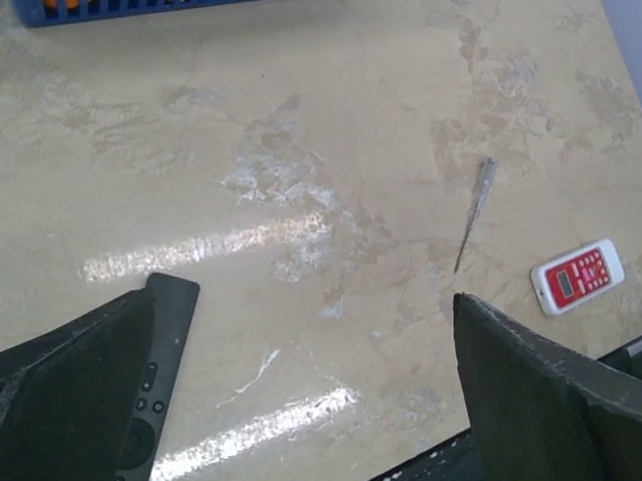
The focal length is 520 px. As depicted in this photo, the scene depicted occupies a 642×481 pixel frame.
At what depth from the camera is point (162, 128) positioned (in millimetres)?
412

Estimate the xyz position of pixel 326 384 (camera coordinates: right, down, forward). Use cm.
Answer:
(0.4, 11.8, 42.7)

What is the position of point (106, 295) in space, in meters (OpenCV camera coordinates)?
(-0.154, 0.039, 0.371)

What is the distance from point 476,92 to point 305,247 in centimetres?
28.6

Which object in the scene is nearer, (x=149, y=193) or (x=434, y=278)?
(x=149, y=193)

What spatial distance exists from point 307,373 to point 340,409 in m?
0.041

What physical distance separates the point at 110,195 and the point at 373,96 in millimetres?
268

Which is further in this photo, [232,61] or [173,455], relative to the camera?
[232,61]

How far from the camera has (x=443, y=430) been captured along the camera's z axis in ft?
1.526

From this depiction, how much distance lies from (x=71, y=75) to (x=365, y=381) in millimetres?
341

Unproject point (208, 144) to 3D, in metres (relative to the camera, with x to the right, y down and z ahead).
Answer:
(-0.093, -0.080, 0.426)

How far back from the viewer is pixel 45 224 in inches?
14.30

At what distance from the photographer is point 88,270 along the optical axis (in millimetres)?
369

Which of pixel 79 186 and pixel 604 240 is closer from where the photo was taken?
pixel 79 186

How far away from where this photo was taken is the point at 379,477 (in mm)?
431

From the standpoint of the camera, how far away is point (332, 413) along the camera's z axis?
0.424 m

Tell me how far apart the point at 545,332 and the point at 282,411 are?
30.0 centimetres

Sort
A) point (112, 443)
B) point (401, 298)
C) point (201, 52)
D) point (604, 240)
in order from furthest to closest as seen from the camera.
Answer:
point (604, 240)
point (401, 298)
point (201, 52)
point (112, 443)

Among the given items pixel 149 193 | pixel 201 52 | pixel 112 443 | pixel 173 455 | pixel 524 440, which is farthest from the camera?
pixel 201 52

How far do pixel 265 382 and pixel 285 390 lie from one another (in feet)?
0.058

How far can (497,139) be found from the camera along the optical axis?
22.42 inches

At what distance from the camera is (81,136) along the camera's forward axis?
38.5cm

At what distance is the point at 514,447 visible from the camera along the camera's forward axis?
101mm
